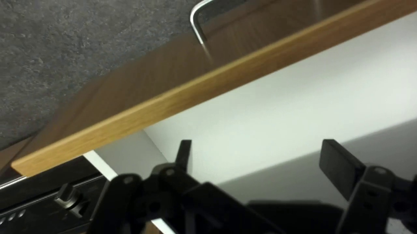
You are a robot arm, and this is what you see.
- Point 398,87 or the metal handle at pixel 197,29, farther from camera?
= point 398,87
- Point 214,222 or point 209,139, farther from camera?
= point 209,139
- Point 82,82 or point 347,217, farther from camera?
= point 82,82
